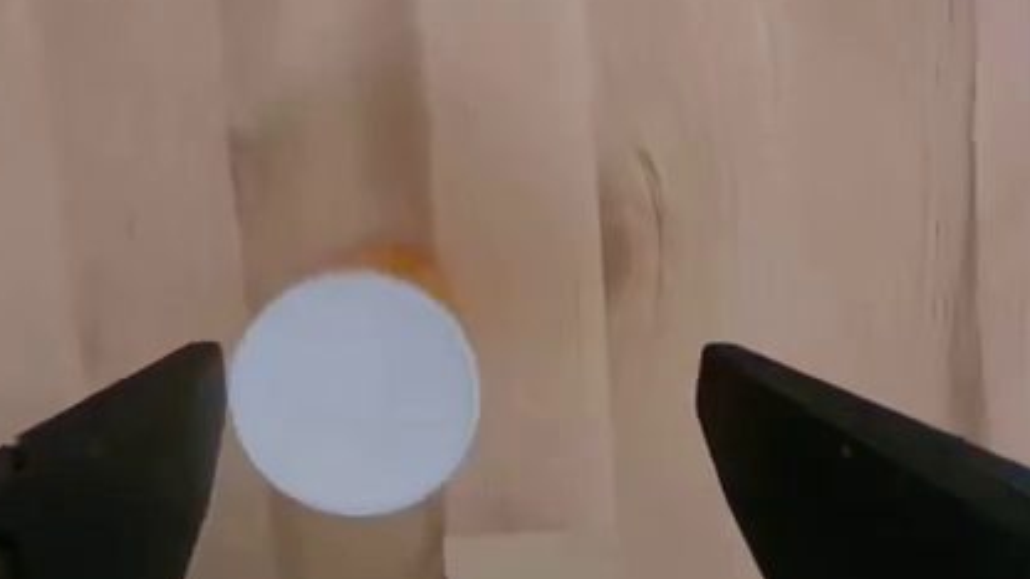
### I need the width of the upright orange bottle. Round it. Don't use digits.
four centimetres

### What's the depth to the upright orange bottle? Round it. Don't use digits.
fourteen centimetres

